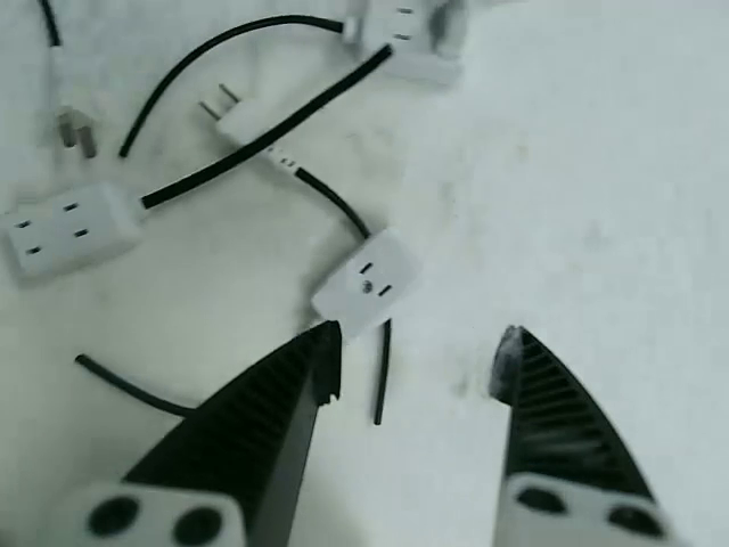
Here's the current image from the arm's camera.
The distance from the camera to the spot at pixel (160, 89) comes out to 23.2 cm.
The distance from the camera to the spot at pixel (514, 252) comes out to 23.2 cm.
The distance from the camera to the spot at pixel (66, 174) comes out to 23.3 cm.
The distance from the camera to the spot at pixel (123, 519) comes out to 7.1 cm.
